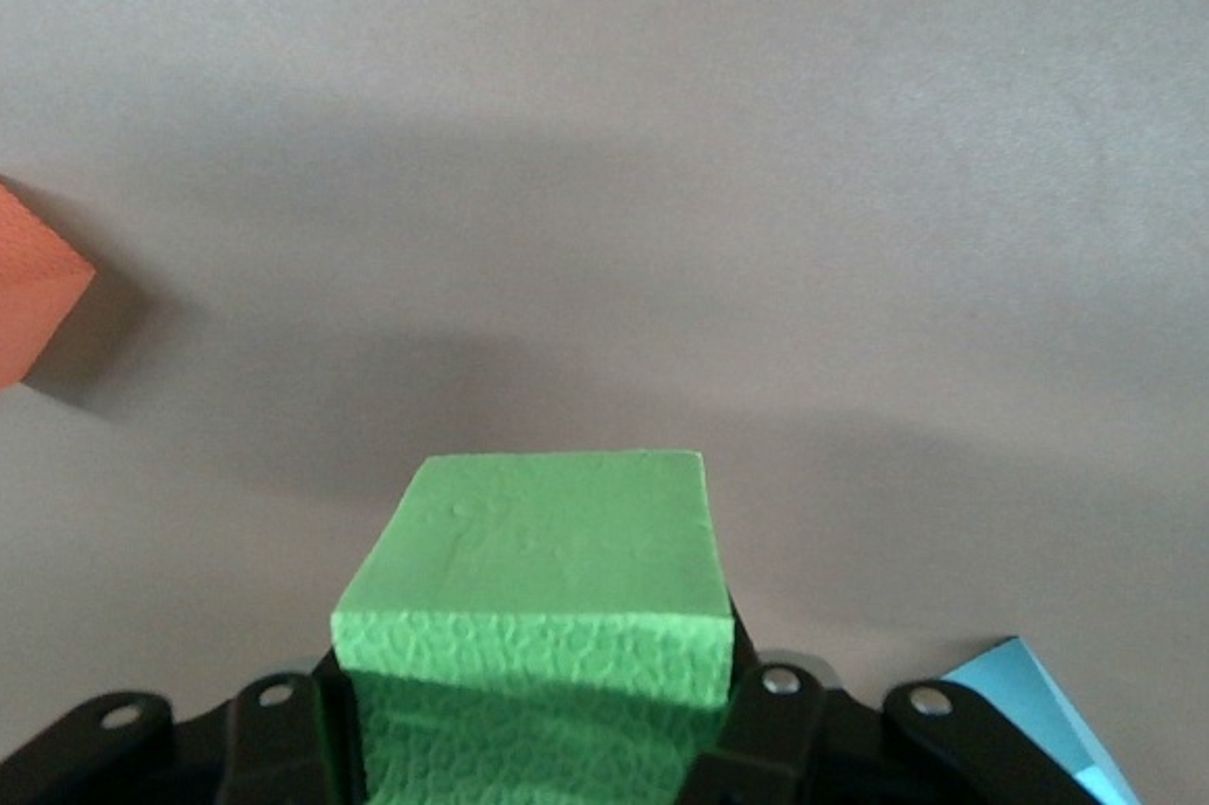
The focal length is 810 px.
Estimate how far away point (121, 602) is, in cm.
33.2
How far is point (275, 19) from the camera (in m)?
0.275
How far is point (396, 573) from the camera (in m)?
0.130
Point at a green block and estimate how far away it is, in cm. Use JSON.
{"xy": [531, 629], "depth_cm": 11.6}
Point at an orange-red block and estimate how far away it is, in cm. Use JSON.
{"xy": [9, 275], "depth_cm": 26.9}
